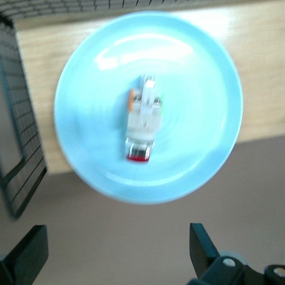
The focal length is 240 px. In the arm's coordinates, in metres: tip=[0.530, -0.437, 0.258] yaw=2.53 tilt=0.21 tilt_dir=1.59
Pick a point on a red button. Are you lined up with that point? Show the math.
Red button: at (138, 158)
Going straight down, the gripper lands at: (114, 174)
Error right in the image ≈ 0.022 m
Error up in the image ≈ 0.025 m
Image right, in the arm's axes = (cos(yaw), sin(yaw)) = (cos(2.53), sin(2.53)) = (-0.819, 0.574)
Image up, in the arm's axes = (-sin(yaw), cos(yaw)) = (-0.574, -0.819)
Move = error right * image right + error up * image up = 0.022 * (-0.819, 0.574) + 0.025 * (-0.574, -0.819) = (-0.032, -0.008) m
Target = tip + move = (0.530, -0.437) + (-0.032, -0.008) = (0.498, -0.445) m
Distance to move = sqrt((-0.032)^2 + (-0.008)^2) = 0.033 m
Lined up (within 0.02 m)? 0.033 >= 0.02, so no
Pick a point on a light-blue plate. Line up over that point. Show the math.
Light-blue plate: at (195, 111)
Going straight down, the gripper lands at: (114, 174)
Error right in the image ≈ 0.089 m
Error up in the image ≈ 0.063 m
Image right, in the arm's axes = (cos(yaw), sin(yaw)) = (cos(2.53), sin(2.53)) = (-0.819, 0.574)
Image up, in the arm's axes = (-sin(yaw), cos(yaw)) = (-0.574, -0.819)
Move = error right * image right + error up * image up = 0.089 * (-0.819, 0.574) + 0.063 * (-0.574, -0.819) = (-0.109, -0.001) m
Target = tip + move = (0.530, -0.437) + (-0.109, -0.001) = (0.421, -0.438) m
Distance to move = sqrt((-0.109)^2 + (-0.001)^2) = 0.109 m
Lined up to begin with (within 0.02 m)? 0.109 >= 0.02, so no
